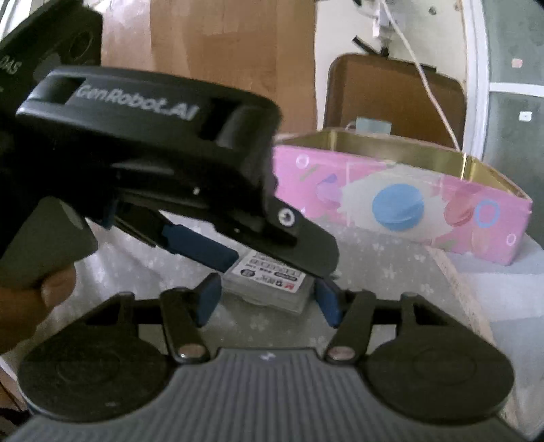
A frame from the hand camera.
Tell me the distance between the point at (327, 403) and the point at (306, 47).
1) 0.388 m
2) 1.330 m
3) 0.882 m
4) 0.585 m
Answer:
4
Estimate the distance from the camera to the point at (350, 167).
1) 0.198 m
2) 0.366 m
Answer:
1
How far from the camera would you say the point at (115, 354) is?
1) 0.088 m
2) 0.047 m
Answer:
2
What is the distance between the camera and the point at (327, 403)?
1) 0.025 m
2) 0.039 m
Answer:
2
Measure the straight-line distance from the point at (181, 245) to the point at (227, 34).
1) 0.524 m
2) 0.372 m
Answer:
1
